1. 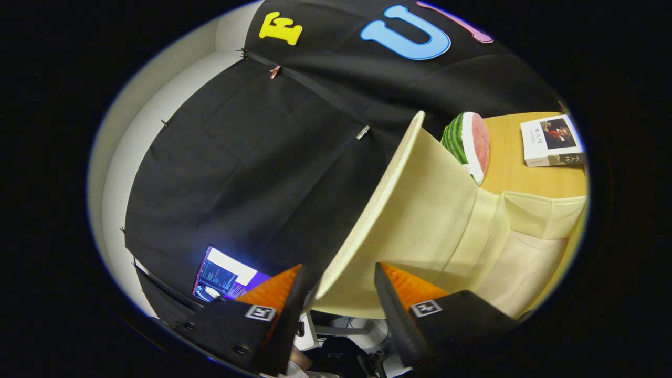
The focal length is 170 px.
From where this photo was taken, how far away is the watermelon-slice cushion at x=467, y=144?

36.2 centimeters

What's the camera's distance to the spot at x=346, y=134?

97.6 centimeters

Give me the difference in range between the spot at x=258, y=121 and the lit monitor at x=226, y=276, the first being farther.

28.3 centimeters

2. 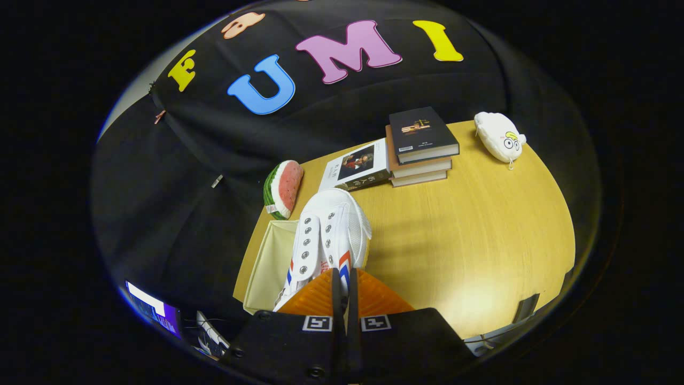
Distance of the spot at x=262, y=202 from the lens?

114.3 centimeters

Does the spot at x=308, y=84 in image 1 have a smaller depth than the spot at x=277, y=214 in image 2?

nope

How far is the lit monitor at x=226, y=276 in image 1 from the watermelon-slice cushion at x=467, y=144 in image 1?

103.2 centimeters

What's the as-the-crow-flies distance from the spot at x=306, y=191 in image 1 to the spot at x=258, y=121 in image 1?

56.0 centimeters

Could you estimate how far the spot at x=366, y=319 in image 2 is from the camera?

6.6 centimeters

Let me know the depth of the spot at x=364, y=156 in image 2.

55.5 centimeters

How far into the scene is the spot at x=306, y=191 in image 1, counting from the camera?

91.6 centimeters

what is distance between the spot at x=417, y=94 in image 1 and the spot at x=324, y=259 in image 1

111.1 centimeters

